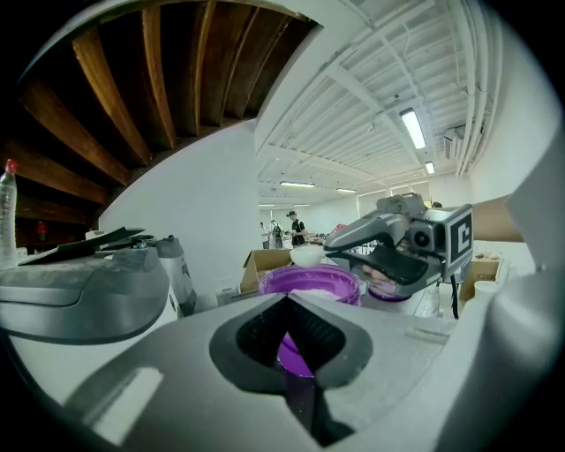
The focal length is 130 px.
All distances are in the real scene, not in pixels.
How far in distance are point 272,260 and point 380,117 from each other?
210.2 cm

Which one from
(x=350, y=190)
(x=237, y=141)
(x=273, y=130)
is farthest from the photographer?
(x=350, y=190)

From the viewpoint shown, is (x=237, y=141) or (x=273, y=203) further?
(x=273, y=203)

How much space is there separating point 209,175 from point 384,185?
540.0cm

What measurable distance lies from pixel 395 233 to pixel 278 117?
5.610 ft

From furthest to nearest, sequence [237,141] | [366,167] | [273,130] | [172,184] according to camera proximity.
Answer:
[366,167] > [273,130] > [237,141] > [172,184]

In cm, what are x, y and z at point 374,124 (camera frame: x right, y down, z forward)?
(113.8, -129.2, 122.0)

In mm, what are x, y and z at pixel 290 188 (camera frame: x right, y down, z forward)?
(235, -1246, 4163)

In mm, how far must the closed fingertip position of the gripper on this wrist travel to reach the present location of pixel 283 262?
1004

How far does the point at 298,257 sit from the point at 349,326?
0.403 ft

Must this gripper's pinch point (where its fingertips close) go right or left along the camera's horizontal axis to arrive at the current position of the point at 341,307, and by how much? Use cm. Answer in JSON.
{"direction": "right", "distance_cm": 2.8}

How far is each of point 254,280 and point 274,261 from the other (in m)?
0.29

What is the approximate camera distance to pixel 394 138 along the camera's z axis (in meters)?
1.76

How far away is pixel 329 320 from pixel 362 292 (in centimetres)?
43.7

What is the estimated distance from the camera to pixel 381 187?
14.143ft

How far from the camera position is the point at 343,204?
4.81 m

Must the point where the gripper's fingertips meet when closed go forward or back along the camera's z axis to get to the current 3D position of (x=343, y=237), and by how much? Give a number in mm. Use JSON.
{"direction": "forward", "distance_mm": 46}

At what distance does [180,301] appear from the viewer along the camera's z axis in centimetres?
63.1

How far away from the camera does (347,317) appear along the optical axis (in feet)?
0.19

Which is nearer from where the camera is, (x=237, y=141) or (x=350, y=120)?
(x=237, y=141)

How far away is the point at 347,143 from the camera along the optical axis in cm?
215.0

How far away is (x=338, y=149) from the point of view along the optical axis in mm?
2391

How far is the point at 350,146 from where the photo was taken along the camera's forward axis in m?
2.25

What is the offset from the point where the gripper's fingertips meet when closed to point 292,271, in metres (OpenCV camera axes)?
(0.012, 0.043, 0.173)

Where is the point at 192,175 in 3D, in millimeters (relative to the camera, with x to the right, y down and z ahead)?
(-868, -496, 1074)

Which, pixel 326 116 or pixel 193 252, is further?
pixel 326 116

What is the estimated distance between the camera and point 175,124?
0.79 m
